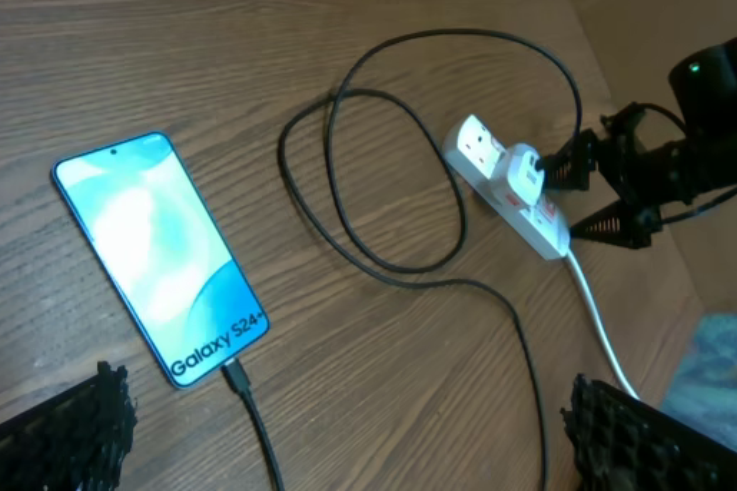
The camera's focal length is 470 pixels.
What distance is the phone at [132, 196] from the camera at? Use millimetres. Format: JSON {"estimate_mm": 294}
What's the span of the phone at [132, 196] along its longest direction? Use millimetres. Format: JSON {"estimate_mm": 156}
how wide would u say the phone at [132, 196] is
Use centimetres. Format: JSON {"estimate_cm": 7.3}
